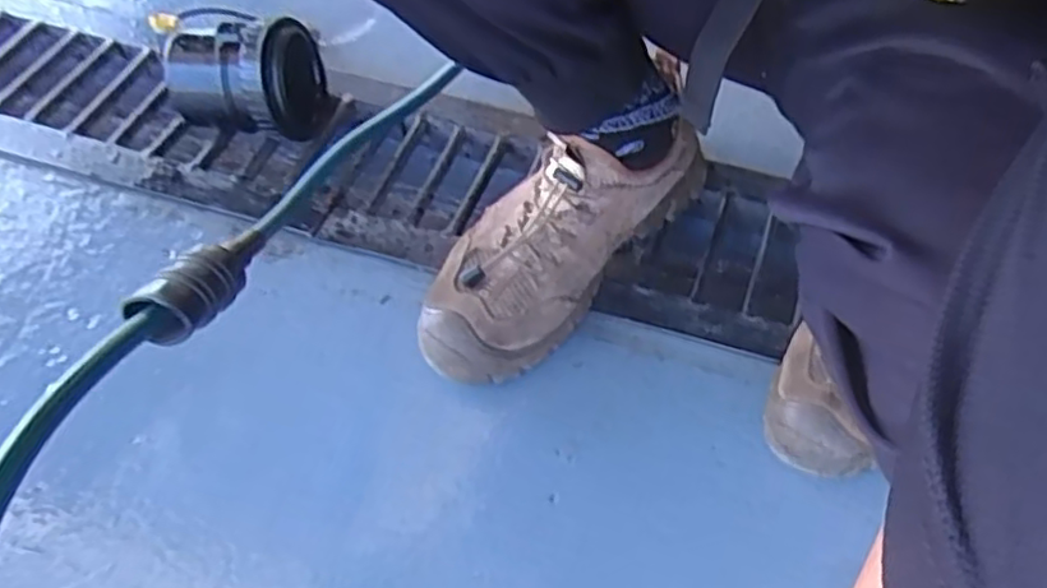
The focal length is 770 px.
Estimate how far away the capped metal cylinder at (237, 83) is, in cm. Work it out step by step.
Opposite edges: (163, 75), (326, 75)
Actual size ≈ 14.2 cm
Size in the image = 326 − 163 = 163 px
Distance from the camera = focal length × actual size ÷ size in the image = 770 × 14.2 ÷ 163 = 67.1 cm
